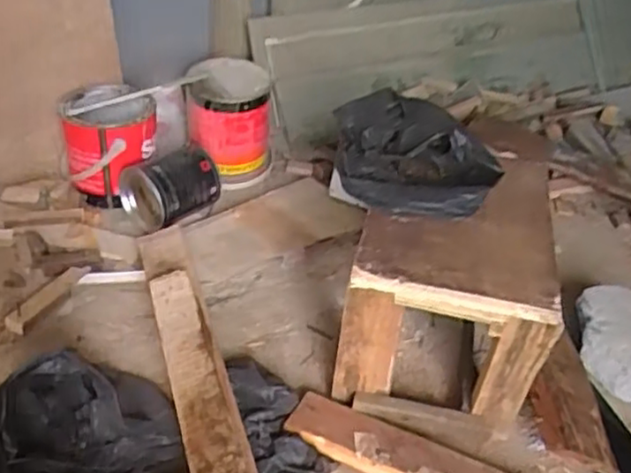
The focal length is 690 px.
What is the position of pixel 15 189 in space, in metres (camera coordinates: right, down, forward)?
(-0.522, -0.082, 1.203)

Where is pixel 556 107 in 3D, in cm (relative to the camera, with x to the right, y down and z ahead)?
(55.2, -29.6, 159.6)

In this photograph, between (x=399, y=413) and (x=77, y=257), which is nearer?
(x=399, y=413)

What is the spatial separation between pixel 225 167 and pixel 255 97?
5.45 inches

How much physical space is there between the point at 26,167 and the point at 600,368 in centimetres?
96.7

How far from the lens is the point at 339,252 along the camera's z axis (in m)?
1.10

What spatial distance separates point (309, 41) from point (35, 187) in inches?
22.90

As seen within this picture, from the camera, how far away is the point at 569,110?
5.197 ft

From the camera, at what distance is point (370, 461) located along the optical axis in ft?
2.59

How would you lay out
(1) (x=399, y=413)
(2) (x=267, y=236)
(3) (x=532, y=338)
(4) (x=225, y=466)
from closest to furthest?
(4) (x=225, y=466), (3) (x=532, y=338), (1) (x=399, y=413), (2) (x=267, y=236)

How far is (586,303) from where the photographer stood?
0.98 m

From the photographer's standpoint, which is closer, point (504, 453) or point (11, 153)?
point (504, 453)

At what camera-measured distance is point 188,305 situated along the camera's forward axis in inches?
34.08

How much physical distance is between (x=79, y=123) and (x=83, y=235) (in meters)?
0.18

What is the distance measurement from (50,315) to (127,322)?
0.10 meters

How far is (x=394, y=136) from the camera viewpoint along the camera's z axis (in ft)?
2.97

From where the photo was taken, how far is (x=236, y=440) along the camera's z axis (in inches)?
27.81

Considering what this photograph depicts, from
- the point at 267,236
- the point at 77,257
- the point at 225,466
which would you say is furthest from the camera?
the point at 267,236

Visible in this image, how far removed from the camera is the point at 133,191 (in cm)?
112.2

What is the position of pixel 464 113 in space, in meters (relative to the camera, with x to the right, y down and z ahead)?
(0.324, -0.268, 1.514)

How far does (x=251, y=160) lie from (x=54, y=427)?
2.135 ft

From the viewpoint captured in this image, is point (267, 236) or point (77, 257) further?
point (267, 236)

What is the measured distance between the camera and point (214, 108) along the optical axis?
1203mm
